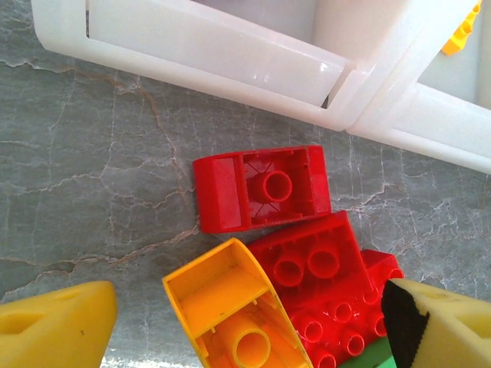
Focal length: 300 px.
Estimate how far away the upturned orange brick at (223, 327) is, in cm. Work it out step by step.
Physical span ≈ 3.1 cm
Edges: (192, 344), (279, 299)
Apparent span = √((279 − 192)² + (344 − 299)²) = 98 px
Distance = focal length × physical span / apparent span = 300 × 3.1 / 98 = 9.5 cm
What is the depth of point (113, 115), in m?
0.129
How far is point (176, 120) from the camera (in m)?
0.137
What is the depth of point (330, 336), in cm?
13.2
